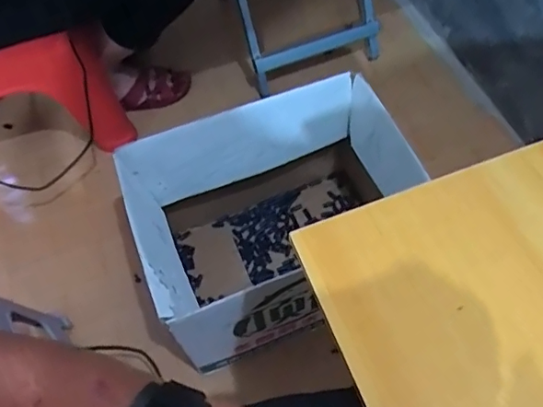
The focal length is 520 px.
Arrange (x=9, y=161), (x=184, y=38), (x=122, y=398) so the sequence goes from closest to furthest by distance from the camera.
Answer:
(x=122, y=398)
(x=9, y=161)
(x=184, y=38)

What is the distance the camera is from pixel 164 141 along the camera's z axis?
0.765 metres

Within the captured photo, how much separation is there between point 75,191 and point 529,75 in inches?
36.49

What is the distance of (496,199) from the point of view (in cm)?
40.7

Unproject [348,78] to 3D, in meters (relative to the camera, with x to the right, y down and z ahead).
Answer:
(0.121, -0.196, 0.814)

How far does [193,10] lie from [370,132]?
722 millimetres

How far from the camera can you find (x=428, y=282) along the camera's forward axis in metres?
0.378

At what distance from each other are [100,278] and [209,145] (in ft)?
1.173

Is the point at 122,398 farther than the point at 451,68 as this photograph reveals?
No

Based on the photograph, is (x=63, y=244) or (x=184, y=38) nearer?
(x=63, y=244)

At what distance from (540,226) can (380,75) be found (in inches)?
35.91

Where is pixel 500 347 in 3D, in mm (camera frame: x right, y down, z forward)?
(157, 99, 355)

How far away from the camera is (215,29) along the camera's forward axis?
137.5cm

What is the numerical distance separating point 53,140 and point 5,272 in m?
0.326

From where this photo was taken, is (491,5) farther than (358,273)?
Yes

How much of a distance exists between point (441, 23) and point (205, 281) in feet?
2.648

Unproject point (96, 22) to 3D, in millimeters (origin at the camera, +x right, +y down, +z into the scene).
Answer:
(-291, -300, 859)

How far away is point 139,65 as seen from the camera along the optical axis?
1119mm

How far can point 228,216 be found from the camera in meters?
0.994

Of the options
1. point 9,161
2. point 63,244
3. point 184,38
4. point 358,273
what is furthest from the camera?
point 184,38

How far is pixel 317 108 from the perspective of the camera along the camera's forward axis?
2.711ft

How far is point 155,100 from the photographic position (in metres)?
1.157

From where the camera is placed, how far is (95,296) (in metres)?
0.960
